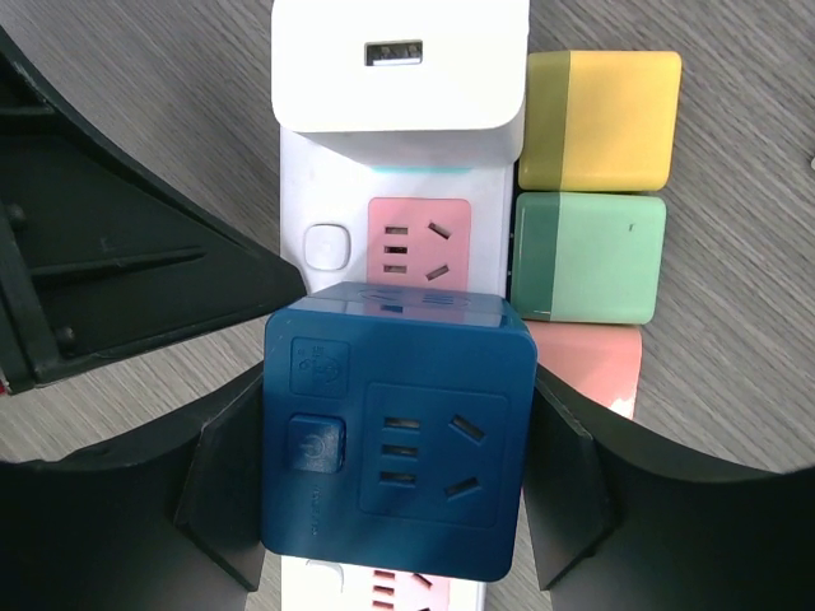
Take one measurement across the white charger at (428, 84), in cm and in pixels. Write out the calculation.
True size ≈ 5.5 cm
Endpoints: (271, 84), (525, 84)
Size in pixels = 525 - 271 = 254 px
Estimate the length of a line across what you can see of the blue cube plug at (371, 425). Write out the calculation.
True size ≈ 5.9 cm
Endpoints: (263, 413), (525, 442)
Size in pixels = √((525 - 263)² + (442 - 413)²) = 264 px
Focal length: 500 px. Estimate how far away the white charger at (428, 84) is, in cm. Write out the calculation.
Distance from the camera = focal length × true size / size in pixels = 500 × 5.5 / 254 = 10.8 cm
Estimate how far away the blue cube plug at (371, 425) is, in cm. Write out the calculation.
Distance from the camera = focal length × true size / size in pixels = 500 × 5.9 / 264 = 11.2 cm
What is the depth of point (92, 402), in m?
0.242
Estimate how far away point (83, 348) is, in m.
0.116
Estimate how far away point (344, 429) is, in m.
0.111
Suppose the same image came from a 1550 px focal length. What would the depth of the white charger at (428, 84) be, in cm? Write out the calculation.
Distance from the camera = focal length × true size / size in pixels = 1550 × 5.5 / 254 = 33.6 cm
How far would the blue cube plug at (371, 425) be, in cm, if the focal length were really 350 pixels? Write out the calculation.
Distance from the camera = focal length × true size / size in pixels = 350 × 5.9 / 264 = 7.8 cm
